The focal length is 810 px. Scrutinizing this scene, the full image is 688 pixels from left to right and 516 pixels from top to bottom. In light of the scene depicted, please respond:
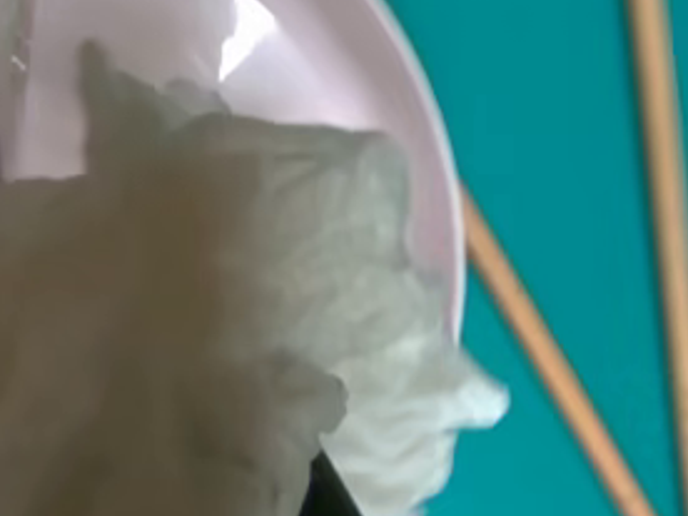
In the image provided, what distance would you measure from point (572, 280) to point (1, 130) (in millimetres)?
135

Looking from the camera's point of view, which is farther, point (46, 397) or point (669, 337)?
point (669, 337)

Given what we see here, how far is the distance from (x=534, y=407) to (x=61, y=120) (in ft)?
0.43

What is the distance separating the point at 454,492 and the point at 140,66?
0.423 ft

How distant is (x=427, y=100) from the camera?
0.514 feet

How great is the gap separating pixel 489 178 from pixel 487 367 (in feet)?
0.15

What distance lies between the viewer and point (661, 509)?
0.733 feet

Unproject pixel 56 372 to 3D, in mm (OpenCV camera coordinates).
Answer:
(-36, 14, 99)

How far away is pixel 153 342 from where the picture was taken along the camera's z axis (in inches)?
3.71

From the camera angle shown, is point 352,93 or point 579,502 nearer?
point 352,93

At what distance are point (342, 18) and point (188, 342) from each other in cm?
8.4

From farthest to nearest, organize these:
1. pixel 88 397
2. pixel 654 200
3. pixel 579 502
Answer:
pixel 579 502 > pixel 654 200 > pixel 88 397

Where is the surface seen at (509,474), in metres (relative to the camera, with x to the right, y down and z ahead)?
(0.041, 0.054, 0.212)

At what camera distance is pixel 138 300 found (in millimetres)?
97

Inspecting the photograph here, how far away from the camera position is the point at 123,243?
10.1cm

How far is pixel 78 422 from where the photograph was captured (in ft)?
0.32

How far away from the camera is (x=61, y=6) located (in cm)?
15.3

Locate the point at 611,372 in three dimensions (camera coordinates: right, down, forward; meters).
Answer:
(0.066, 0.028, 0.211)

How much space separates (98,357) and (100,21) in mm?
85

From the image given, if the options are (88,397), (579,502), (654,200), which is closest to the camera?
(88,397)

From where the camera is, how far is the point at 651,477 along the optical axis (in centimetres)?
22.1

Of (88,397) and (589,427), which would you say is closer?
(88,397)

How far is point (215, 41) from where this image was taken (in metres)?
0.16
